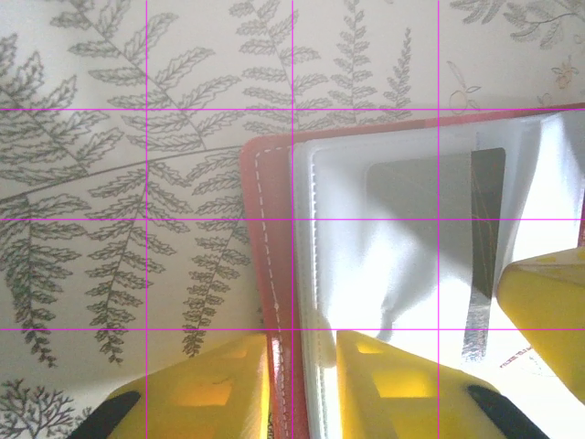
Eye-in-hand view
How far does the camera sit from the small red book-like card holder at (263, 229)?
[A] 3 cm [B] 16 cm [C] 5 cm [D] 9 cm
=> D
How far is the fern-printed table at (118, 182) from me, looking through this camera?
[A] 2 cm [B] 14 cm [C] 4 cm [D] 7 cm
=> D
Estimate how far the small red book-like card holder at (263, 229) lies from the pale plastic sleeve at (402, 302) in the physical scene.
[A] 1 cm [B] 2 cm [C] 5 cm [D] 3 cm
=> C
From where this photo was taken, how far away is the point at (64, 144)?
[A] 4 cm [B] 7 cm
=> B
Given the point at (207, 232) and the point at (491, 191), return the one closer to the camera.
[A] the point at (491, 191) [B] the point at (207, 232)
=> B
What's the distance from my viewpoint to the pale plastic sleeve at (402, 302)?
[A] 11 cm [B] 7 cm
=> A
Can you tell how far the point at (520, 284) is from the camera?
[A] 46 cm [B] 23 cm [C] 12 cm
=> C
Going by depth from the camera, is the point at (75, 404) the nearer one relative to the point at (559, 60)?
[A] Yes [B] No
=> A
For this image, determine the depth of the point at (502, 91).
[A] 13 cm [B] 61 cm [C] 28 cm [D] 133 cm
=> A
